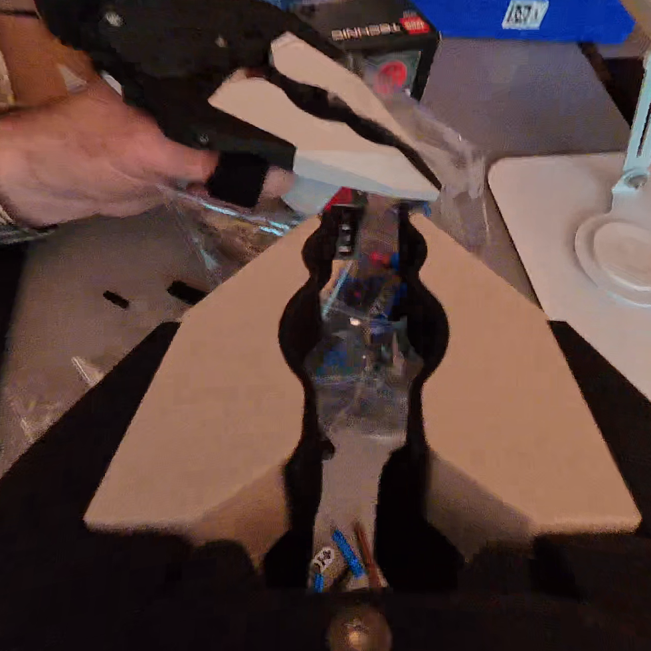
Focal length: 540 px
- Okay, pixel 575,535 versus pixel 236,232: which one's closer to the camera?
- pixel 575,535
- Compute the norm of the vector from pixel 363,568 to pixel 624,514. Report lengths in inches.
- 9.4 in
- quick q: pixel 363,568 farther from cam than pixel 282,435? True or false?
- true
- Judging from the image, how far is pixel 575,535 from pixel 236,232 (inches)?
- 8.7 in
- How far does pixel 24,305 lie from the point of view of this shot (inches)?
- 13.6 in
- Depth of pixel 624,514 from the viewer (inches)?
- 2.5 in
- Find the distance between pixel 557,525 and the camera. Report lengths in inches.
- 2.5 in
